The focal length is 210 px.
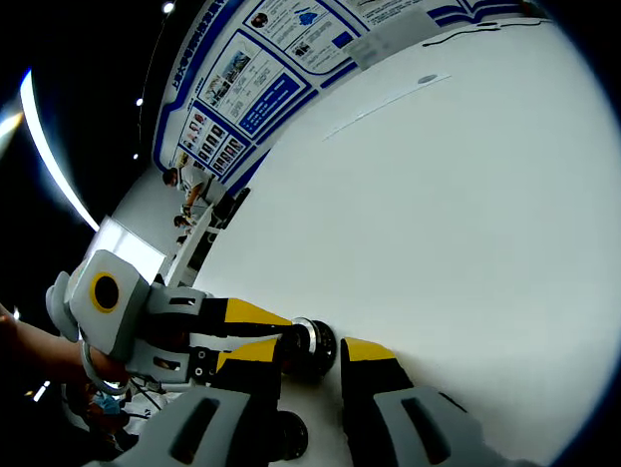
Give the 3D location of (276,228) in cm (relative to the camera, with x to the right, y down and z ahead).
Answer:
(-5.0, -0.8, 30.8)

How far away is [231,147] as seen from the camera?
2791 millimetres

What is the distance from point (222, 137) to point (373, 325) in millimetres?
3209

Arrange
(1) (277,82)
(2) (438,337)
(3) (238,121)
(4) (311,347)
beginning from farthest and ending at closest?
(3) (238,121) → (1) (277,82) → (4) (311,347) → (2) (438,337)

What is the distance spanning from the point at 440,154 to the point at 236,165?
3377mm

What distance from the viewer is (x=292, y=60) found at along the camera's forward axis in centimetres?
154.9

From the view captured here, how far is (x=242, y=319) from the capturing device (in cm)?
12.5

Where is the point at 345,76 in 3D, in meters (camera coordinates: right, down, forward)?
(0.334, -1.522, 1.602)

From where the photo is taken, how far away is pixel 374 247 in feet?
0.500

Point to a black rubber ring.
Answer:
(326, 345)

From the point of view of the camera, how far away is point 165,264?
356.5 cm

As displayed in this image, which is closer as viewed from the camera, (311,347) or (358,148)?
(311,347)

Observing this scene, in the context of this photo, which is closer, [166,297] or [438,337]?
[438,337]

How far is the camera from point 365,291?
135 millimetres

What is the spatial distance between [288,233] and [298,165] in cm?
20.9

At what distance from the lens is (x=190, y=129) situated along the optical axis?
2.604m

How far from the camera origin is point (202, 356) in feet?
0.344

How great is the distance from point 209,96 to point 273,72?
0.979 metres
